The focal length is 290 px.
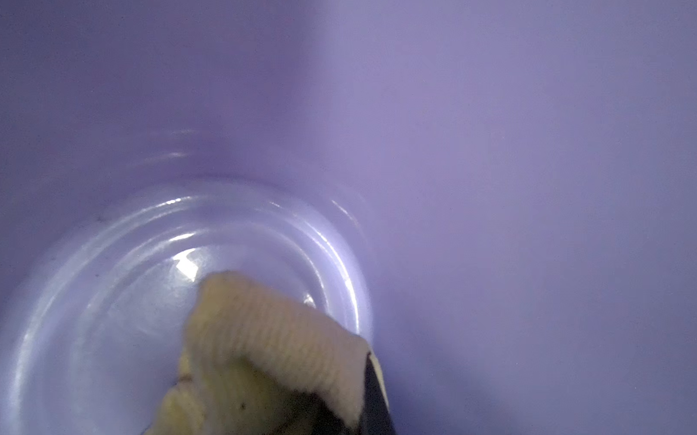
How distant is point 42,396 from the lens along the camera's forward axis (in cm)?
10.0

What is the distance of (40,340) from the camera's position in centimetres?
10.2

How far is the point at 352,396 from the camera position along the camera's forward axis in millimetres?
71

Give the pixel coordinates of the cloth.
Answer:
(266, 338)

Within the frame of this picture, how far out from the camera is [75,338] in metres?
0.104

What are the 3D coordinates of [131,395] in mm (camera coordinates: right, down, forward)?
(-77, 59, 106)

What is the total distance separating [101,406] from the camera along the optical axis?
4.06 inches

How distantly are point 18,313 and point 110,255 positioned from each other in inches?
1.23

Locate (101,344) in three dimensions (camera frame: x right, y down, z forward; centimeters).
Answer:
(-8.8, 4.2, 10.5)

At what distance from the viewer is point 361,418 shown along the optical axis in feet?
0.220

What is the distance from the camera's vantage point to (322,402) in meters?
0.071

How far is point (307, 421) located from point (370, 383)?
1.8 cm

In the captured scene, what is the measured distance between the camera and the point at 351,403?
7.0 cm

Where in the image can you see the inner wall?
[535,137]

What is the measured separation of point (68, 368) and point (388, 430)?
0.112 meters
